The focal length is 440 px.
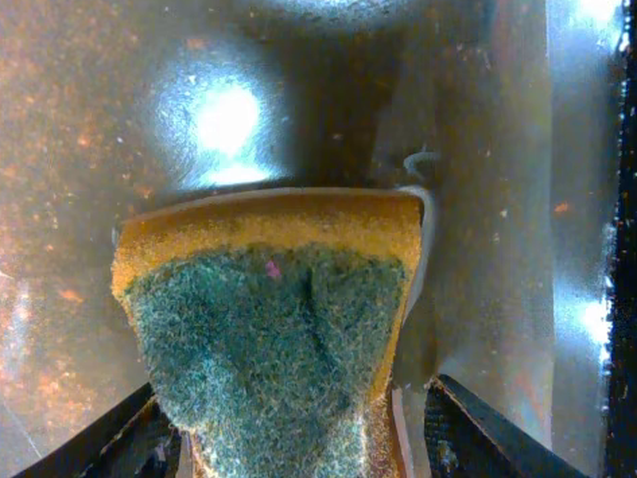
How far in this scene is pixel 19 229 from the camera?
0.285 feet

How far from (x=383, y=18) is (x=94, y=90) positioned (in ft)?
0.173

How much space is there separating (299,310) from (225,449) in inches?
1.07

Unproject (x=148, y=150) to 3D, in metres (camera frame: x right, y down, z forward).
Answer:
(-0.032, -0.017, 0.082)

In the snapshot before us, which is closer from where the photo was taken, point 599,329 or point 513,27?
point 513,27

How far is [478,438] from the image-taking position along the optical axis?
0.069 m

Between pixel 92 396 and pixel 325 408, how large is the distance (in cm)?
6.4

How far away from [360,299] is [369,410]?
0.78 inches

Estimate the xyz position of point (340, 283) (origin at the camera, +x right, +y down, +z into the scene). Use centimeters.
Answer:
(0.3, 0.7, 7.2)

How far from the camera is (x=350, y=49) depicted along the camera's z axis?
7.6cm

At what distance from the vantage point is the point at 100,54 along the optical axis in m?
0.075

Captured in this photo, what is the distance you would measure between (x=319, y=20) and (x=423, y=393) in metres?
0.083

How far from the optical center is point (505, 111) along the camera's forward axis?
80 millimetres

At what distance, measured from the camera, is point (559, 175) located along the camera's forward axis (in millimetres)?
84

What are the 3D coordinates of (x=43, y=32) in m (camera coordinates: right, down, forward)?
(-0.048, -0.036, 0.073)

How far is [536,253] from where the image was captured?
3.59 inches

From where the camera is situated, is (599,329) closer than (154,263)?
No

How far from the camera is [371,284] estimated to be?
7.2 centimetres

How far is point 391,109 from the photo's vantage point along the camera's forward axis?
8.0 cm

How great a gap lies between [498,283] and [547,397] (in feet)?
0.114
